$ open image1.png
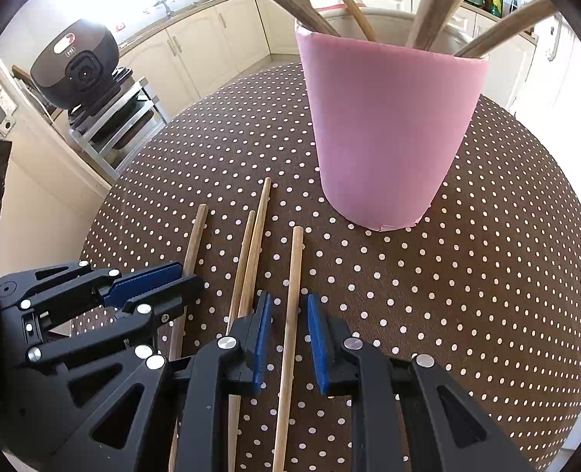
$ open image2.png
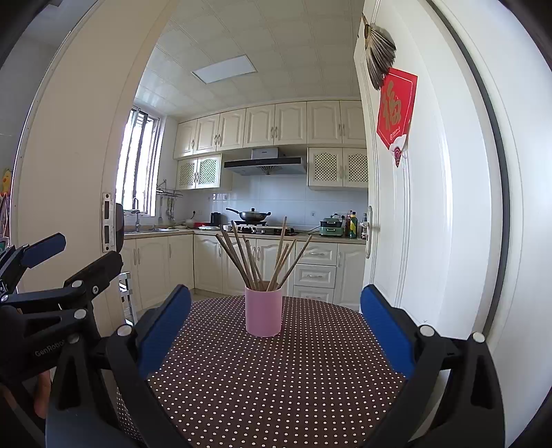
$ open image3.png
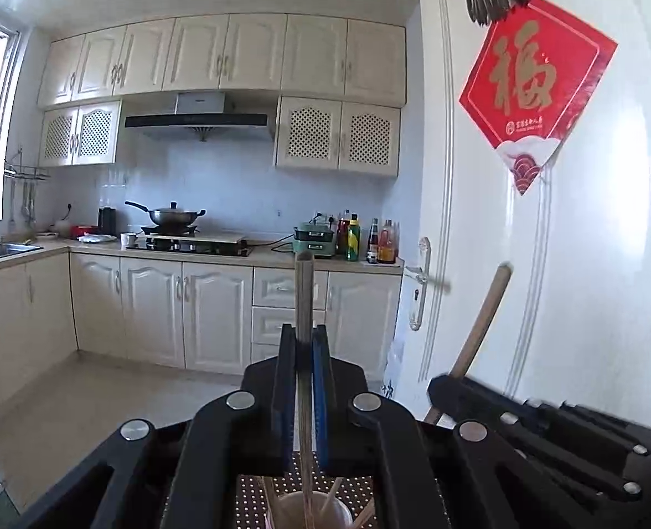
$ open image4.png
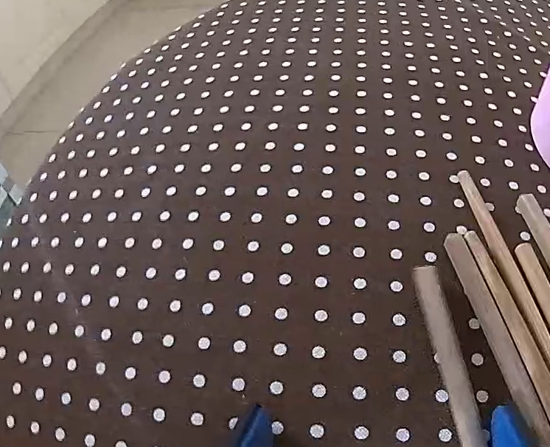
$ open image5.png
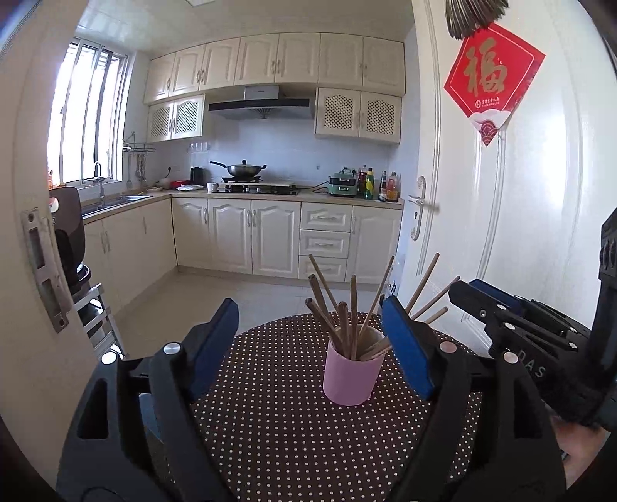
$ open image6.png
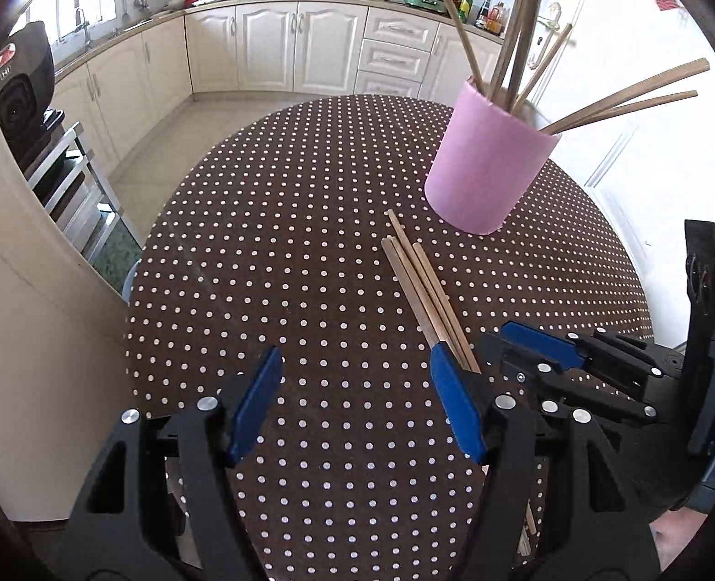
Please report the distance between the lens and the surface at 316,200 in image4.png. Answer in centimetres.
15 centimetres

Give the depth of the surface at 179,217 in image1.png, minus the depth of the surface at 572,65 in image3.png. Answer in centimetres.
-19 centimetres

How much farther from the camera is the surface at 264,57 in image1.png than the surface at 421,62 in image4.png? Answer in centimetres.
137 centimetres

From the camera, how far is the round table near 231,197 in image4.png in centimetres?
16 centimetres

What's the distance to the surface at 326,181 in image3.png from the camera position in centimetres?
215 centimetres

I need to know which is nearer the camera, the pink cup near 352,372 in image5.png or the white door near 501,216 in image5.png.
the pink cup

